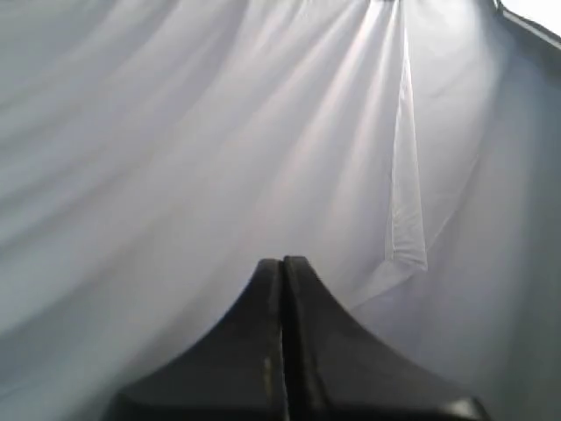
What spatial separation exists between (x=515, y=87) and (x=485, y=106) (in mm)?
88

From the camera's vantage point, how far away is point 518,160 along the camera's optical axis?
1.155m

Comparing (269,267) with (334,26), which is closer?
(269,267)

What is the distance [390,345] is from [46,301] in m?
0.822

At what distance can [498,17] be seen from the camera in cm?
116.8

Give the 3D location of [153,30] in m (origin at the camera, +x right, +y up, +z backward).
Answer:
(-0.280, 0.359, -0.972)

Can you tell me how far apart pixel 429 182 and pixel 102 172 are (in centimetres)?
81.1

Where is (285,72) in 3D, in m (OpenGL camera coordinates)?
(0.015, 0.290, -1.059)

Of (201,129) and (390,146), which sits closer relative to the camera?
(201,129)

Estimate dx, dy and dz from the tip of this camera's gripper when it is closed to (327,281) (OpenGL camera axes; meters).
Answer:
(0.120, -0.197, -0.964)

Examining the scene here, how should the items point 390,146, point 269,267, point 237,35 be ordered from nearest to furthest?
point 269,267, point 237,35, point 390,146

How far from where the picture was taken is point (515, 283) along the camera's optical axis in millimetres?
1162

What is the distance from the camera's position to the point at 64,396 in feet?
3.115

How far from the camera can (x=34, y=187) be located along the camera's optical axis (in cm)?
92.2

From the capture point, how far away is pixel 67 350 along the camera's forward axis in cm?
94.9

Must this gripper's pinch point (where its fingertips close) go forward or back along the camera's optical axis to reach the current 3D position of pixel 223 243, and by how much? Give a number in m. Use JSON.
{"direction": "forward", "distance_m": 0.902}

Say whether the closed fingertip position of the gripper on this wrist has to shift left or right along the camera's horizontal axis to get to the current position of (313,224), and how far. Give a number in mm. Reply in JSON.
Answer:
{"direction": "right", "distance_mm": 84}

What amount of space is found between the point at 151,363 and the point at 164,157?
1.533 feet

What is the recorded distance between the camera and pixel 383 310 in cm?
112.5

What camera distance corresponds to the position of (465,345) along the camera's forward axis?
3.750ft

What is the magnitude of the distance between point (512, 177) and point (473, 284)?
0.302 m

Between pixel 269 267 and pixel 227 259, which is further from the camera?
pixel 227 259

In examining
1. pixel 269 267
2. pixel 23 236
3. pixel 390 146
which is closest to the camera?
pixel 269 267

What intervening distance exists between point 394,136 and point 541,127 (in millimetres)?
382

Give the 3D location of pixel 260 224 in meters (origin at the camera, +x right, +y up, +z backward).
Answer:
(-0.044, -0.081, -1.045)

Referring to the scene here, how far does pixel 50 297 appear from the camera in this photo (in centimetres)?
93.3

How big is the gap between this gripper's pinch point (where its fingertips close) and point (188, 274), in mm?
920
